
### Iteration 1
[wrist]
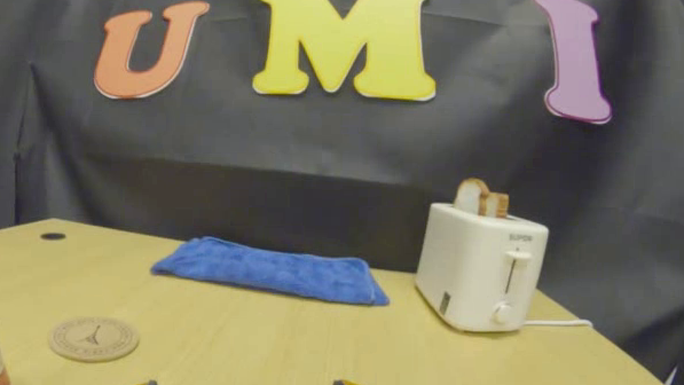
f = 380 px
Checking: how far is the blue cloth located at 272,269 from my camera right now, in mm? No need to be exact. 567
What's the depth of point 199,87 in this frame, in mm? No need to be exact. 799
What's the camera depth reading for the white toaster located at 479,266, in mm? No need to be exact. 446

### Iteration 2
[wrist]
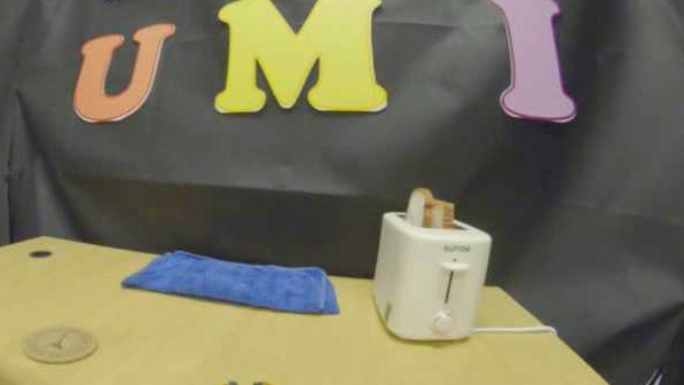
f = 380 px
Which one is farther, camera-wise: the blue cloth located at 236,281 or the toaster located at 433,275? blue cloth
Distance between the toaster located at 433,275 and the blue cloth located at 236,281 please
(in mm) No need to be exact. 340
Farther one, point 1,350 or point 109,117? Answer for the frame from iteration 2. point 109,117
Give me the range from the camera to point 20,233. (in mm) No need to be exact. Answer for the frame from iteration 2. 932
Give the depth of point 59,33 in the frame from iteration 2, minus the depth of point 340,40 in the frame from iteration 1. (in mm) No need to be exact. 227
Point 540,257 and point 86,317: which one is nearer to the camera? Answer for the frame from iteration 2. point 86,317
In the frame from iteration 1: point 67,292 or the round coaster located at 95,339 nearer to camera round coaster located at 95,339
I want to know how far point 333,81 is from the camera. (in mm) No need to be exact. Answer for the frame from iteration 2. 726
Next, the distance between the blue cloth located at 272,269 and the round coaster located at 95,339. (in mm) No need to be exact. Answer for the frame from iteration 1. 320
